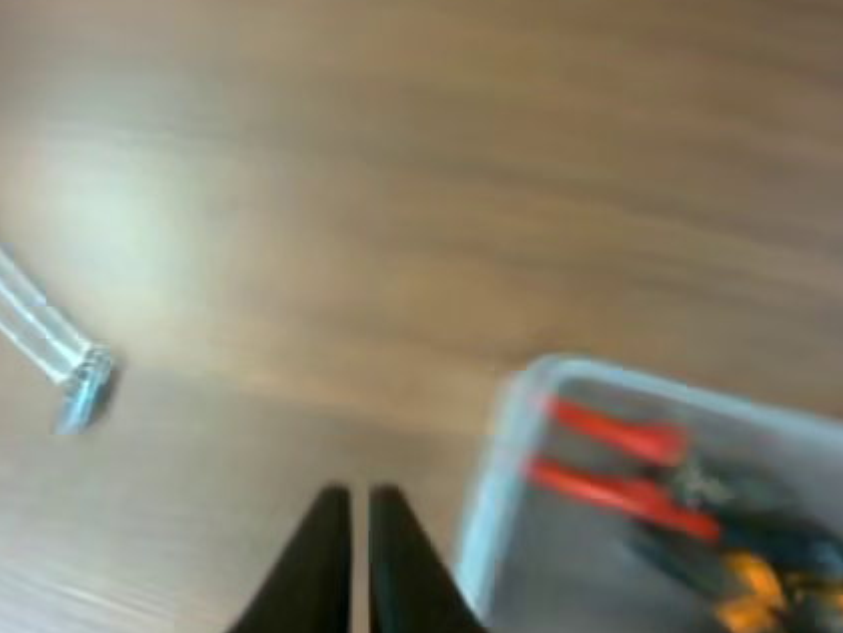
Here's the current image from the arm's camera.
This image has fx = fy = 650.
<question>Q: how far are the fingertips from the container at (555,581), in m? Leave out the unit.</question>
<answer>0.305</answer>
